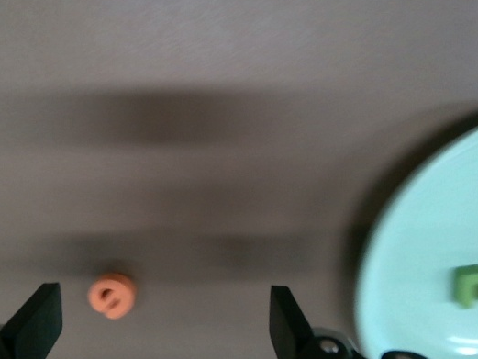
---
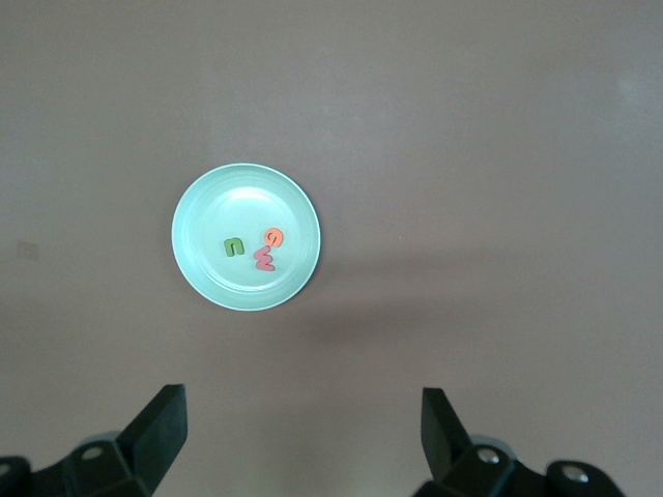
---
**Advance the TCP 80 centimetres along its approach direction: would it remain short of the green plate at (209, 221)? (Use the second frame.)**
No

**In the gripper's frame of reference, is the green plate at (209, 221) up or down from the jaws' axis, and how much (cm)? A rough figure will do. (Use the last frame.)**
You need 5 centimetres up.

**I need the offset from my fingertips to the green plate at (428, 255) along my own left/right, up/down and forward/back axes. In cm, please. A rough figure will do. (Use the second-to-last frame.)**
15 centimetres to the right, 0 centimetres up and 4 centimetres forward in the hand's frame.

